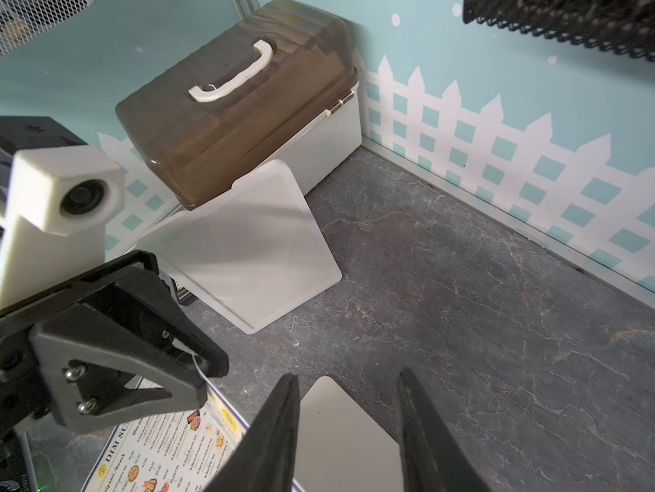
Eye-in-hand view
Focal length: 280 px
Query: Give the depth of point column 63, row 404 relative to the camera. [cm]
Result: 15.5
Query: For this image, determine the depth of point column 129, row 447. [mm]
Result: 410
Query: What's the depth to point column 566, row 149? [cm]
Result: 31.4
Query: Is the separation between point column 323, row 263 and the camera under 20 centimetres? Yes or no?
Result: No
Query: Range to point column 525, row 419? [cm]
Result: 31.3
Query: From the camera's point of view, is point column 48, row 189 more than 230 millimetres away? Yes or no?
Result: No
